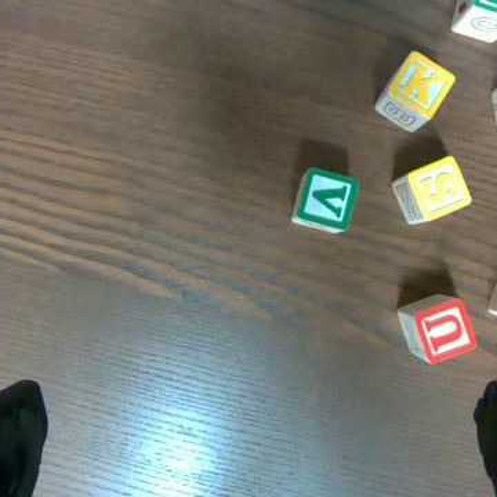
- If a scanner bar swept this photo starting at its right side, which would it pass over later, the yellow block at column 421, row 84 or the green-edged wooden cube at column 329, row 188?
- The green-edged wooden cube.
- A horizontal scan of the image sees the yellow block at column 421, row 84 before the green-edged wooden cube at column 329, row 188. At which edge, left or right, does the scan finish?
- Left.
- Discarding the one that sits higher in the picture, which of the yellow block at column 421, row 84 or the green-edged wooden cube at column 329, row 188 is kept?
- The green-edged wooden cube.
